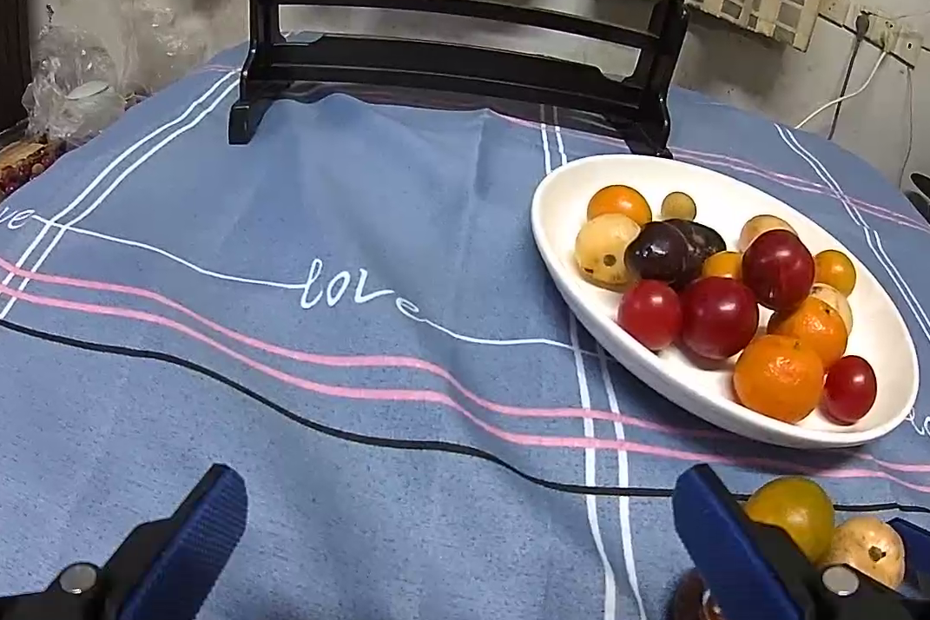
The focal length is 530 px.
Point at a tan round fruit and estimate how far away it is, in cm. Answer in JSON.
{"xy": [599, 248], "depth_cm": 26.5}
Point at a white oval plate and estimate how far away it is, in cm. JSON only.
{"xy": [880, 339], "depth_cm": 26.1}
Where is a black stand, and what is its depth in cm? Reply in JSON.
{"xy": [633, 107], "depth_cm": 43.3}
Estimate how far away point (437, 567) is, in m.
0.162
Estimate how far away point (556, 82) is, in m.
0.423
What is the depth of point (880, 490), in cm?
19.4
